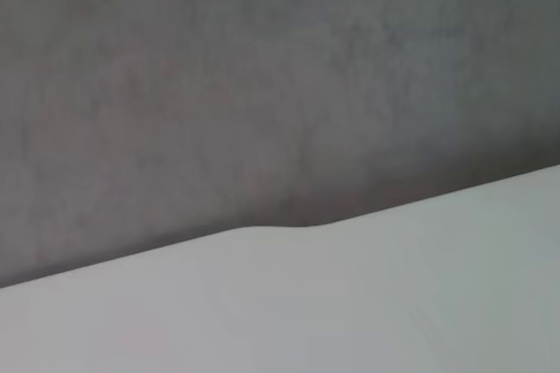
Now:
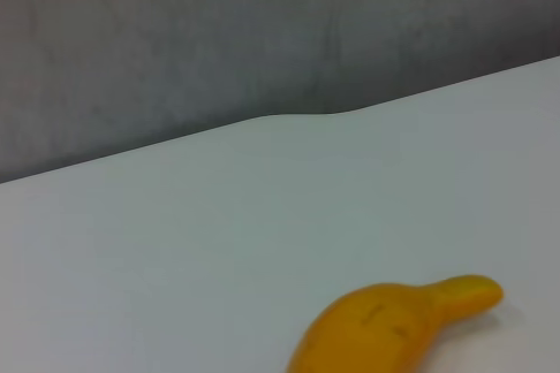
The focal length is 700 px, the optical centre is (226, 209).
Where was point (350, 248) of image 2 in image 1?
[317, 370]
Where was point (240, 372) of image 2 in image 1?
out of view
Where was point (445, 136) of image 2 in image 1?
[411, 256]
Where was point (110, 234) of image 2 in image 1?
[86, 348]
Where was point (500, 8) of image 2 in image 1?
[466, 130]
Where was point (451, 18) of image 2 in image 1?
[419, 139]
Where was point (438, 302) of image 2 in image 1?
out of view
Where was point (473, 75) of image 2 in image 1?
[442, 190]
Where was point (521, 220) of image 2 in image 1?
[480, 347]
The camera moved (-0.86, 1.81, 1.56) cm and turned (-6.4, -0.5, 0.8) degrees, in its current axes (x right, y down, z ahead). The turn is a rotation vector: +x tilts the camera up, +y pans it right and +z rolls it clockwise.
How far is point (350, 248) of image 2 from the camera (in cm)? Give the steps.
In image 1: (317, 370)
Lens distortion: small
Corrected for the turn = (317, 370) rotated by (6.4, 0.5, -0.8) degrees = (323, 288)
Parallax in y = 288 - 248 = 40 px
Pixels from centre = 288 - 209 = 79 px
Depth = (focal length * move down - pixels from centre * move ahead) / parallax = (700 * 1.81 - 79 * 1.56) / 40 = (1267 - 123.24) / 40 = 1143.76 / 40 = 28.6 cm
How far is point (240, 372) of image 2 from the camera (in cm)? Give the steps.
In image 1: out of view, so can't triangulate
Depth ~ 23.6 cm
